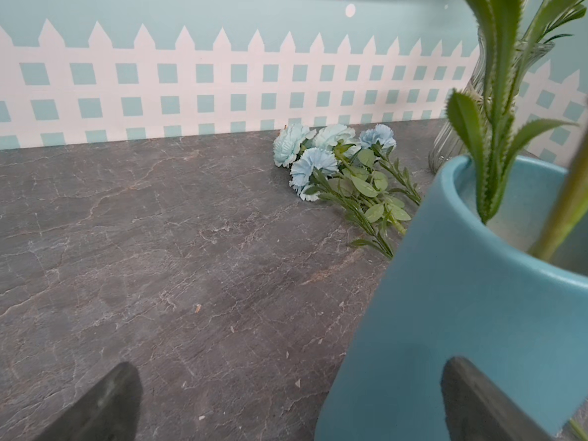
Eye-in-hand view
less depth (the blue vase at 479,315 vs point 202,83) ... the blue vase at 479,315
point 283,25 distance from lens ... 55.9 cm
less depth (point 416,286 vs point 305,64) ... point 416,286
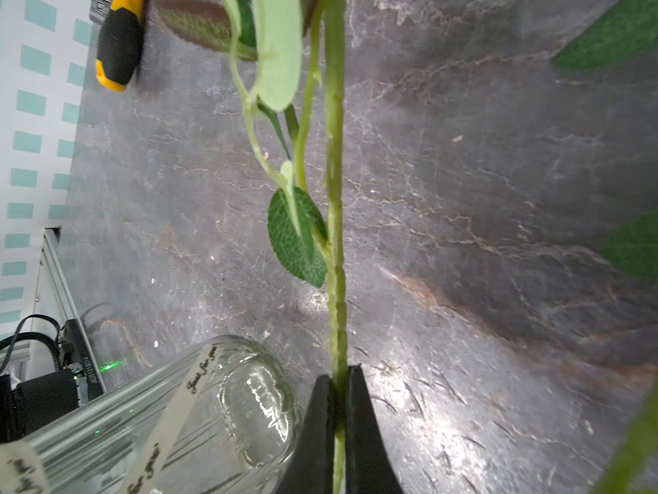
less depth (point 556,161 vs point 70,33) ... point 556,161
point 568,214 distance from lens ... 9.9 cm
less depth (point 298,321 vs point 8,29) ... point 298,321
